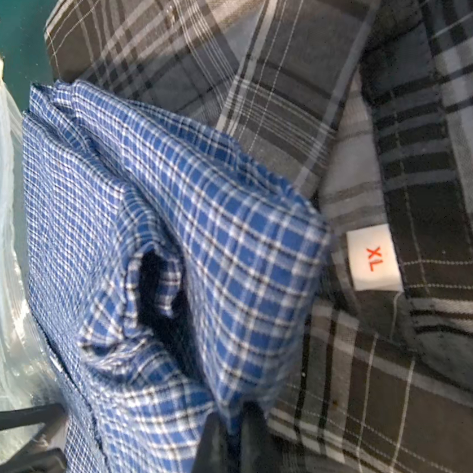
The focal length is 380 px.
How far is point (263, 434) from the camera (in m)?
0.08
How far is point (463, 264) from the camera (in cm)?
11.8
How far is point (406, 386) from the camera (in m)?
0.11
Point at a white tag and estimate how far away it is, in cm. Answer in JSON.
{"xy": [374, 265], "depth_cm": 13.5}
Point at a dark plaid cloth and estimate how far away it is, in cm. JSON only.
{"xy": [340, 30], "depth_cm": 12.7}
